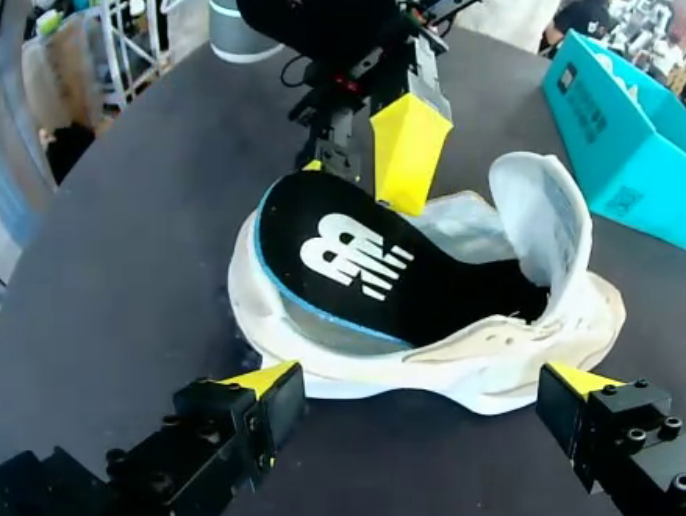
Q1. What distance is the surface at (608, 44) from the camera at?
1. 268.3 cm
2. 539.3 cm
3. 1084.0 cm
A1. 1

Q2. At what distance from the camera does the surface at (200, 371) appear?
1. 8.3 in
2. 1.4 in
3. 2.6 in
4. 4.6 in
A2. 1

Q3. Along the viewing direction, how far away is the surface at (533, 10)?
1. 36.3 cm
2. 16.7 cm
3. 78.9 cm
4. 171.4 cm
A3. 3

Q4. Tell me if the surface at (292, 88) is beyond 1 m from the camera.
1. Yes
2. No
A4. 2

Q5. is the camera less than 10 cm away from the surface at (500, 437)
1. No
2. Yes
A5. 1

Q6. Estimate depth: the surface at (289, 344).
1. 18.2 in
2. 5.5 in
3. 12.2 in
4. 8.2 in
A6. 2

